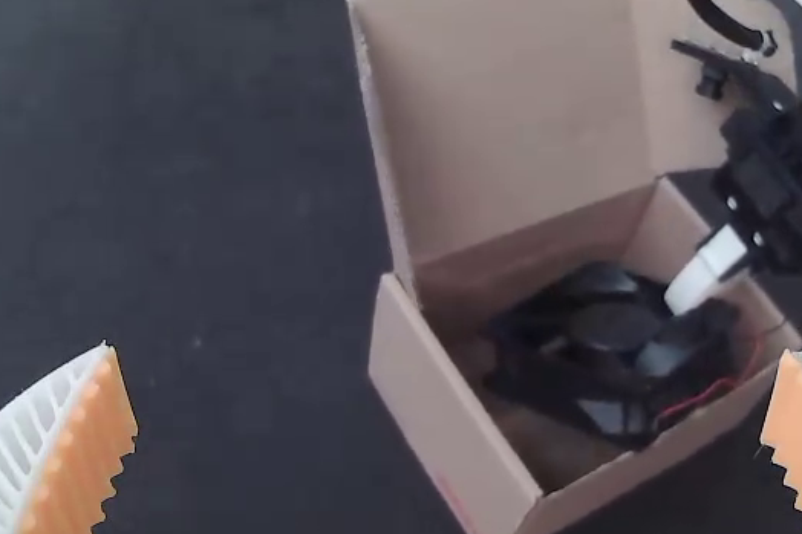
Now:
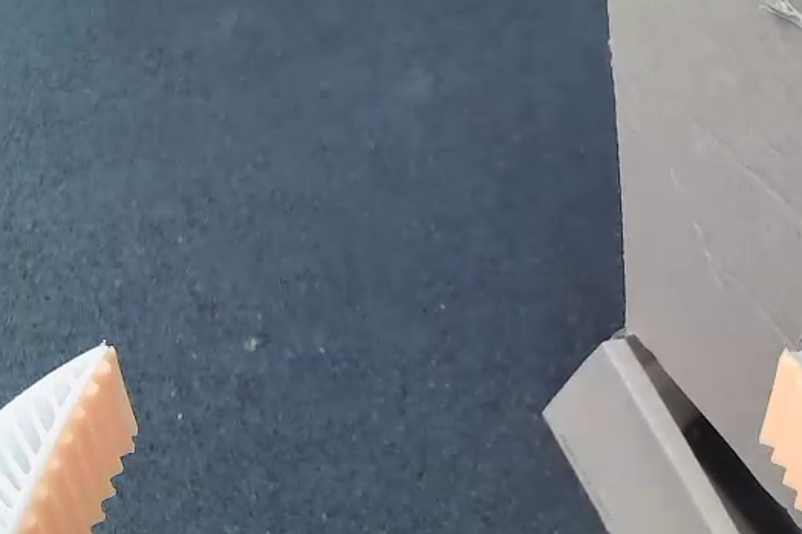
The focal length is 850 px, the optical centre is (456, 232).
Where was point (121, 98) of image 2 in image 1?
[117, 203]
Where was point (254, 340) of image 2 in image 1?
[202, 337]
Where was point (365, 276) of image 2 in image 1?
[269, 304]
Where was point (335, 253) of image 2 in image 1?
[252, 291]
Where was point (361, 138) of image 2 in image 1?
[268, 230]
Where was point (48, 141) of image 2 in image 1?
[68, 225]
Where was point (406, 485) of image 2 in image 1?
[294, 418]
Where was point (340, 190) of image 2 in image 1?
[255, 258]
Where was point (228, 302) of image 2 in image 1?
[186, 317]
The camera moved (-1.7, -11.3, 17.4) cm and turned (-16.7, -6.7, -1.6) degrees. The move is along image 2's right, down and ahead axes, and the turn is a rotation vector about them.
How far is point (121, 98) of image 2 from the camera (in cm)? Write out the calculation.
Same point in image 1: (117, 203)
Lens distortion: too large to triangulate
Estimated depth ~ 31.1 cm
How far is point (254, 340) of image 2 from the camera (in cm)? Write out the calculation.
Same point in image 1: (202, 337)
Lens distortion: too large to triangulate
Estimated depth ~ 27.7 cm
